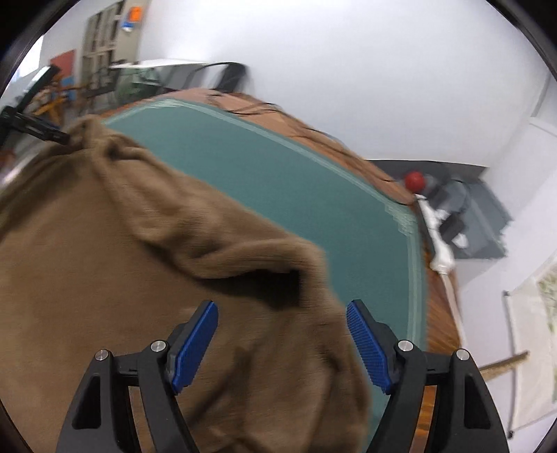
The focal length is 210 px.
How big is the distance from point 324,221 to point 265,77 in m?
2.040

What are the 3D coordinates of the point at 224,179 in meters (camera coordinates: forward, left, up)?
(0.286, 0.081, 0.094)

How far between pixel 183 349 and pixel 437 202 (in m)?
0.563

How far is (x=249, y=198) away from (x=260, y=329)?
6.74 inches

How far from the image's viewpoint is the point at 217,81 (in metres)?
1.705

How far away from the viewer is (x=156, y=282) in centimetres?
16.7

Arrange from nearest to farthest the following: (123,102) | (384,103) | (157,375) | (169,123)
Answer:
1. (157,375)
2. (169,123)
3. (384,103)
4. (123,102)

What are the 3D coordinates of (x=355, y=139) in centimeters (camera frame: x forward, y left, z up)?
(169.3, -67.0, 97.1)

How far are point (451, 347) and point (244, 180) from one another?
15.40 inches

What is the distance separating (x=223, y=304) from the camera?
0.173m

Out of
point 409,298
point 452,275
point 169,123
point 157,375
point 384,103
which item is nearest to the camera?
point 157,375

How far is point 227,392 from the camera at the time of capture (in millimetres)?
127

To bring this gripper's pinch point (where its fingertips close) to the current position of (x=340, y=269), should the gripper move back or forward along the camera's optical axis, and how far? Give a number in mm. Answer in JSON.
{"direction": "forward", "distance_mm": 114}

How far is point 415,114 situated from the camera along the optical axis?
127.2 cm

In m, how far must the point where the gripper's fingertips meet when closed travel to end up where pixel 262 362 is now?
0.057

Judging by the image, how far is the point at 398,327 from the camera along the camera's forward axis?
0.701 ft

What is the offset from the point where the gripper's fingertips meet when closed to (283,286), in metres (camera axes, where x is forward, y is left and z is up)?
(0.063, -0.001, 0.001)

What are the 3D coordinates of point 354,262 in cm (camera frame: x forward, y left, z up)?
(25.5, -9.0, -2.0)

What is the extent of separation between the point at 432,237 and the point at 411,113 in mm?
1636

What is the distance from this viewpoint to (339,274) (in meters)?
0.239

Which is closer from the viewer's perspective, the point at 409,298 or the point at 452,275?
the point at 409,298

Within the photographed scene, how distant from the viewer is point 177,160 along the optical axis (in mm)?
291

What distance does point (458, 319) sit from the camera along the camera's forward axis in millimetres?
243

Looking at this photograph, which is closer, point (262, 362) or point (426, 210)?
point (262, 362)

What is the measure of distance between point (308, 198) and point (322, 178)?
71mm

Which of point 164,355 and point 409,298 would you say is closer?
point 164,355

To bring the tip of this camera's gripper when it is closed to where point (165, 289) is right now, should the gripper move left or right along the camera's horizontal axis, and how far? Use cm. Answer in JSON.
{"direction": "left", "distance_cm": 10.2}
